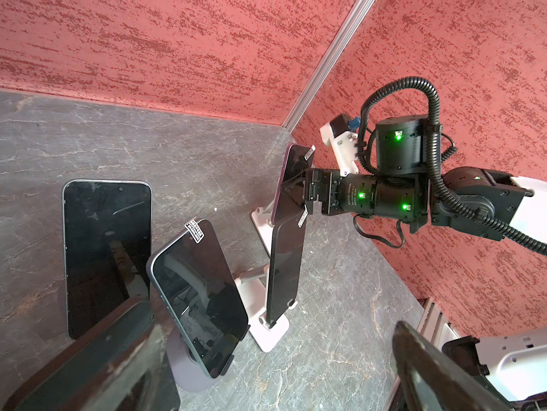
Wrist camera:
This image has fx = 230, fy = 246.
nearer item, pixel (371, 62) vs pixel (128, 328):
Pixel (128, 328).
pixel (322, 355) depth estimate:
389 millimeters.
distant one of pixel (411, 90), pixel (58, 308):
Pixel (411, 90).
